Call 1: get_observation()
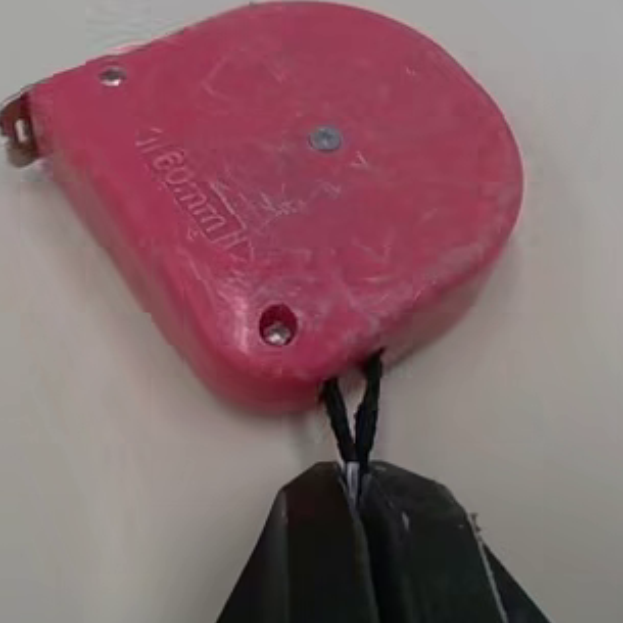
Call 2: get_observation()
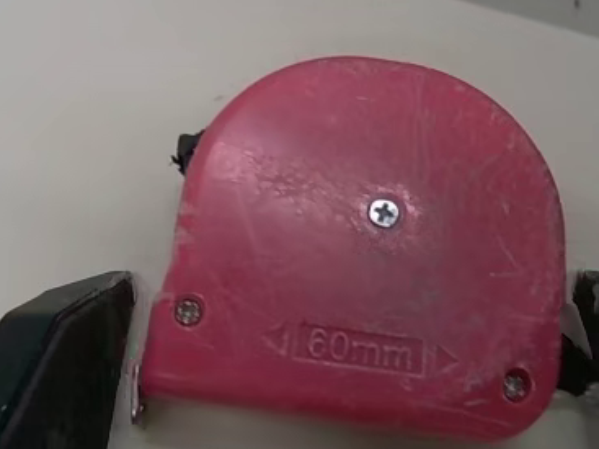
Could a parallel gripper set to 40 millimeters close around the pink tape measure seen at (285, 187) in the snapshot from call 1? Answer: No.
